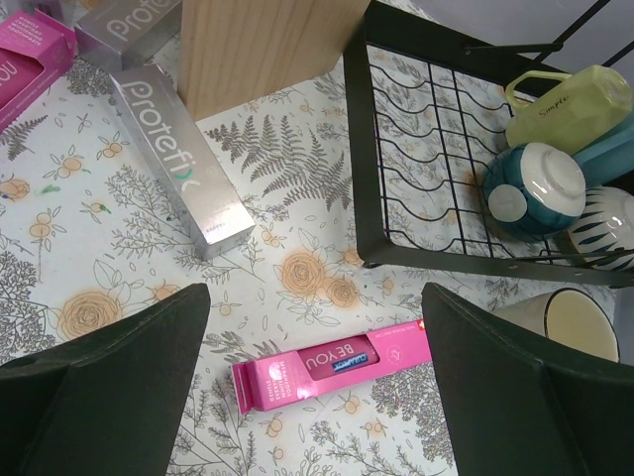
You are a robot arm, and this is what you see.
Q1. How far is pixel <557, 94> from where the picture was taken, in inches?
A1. Approximately 17.2 in.

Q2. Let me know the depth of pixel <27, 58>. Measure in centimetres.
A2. I'd estimate 30.9 cm.

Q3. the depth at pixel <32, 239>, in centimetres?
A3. Approximately 28.6 cm.

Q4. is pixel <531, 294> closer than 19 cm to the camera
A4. No.

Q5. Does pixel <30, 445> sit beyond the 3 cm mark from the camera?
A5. Yes.

